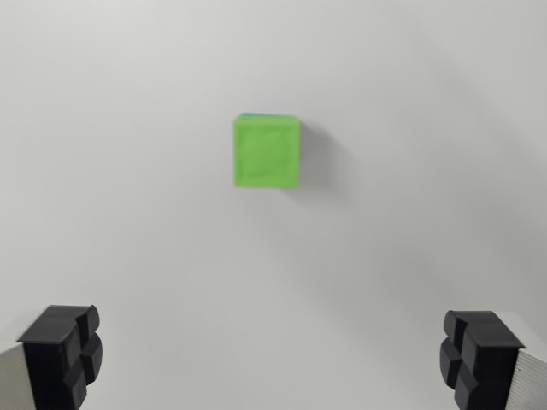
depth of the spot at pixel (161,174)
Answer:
That's 45.7 centimeters.
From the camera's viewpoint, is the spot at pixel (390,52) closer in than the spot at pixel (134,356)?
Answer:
yes
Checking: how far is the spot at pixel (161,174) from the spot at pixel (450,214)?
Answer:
Close to 31.5 centimeters.
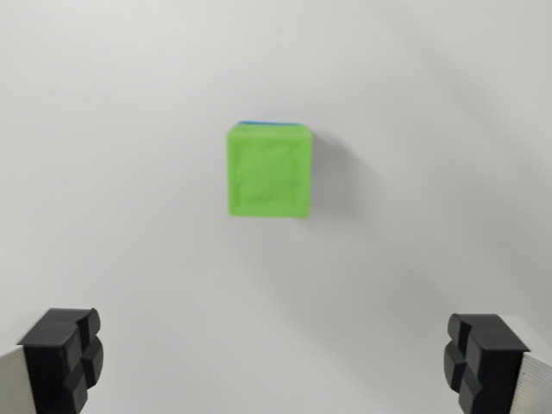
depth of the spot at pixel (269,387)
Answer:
That's 44.1 centimeters.
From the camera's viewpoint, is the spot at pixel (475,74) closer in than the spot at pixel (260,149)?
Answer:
no
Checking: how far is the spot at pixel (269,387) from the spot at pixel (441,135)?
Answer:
Close to 29.2 centimeters.
